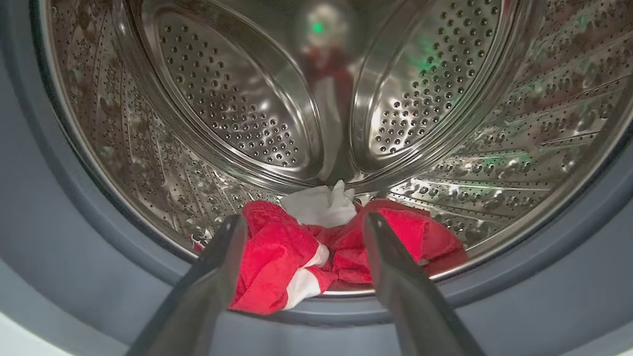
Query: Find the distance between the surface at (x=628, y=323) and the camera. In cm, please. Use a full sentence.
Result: The range from the camera to the surface at (x=628, y=323) is 13.0 cm.
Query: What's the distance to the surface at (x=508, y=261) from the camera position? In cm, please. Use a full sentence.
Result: Looking through the camera, the surface at (x=508, y=261) is about 18.6 cm away.
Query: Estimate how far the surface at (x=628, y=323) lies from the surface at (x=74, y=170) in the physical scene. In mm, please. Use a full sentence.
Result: The segment joining the surface at (x=74, y=170) and the surface at (x=628, y=323) has a length of 308 mm.
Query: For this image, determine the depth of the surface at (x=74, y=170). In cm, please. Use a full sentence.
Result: The estimated depth of the surface at (x=74, y=170) from the camera is 17.7 cm.
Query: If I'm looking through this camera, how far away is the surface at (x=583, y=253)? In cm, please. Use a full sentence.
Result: Relative to the camera, the surface at (x=583, y=253) sits at a depth of 15.0 cm.
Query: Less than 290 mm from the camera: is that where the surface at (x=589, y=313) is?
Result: yes
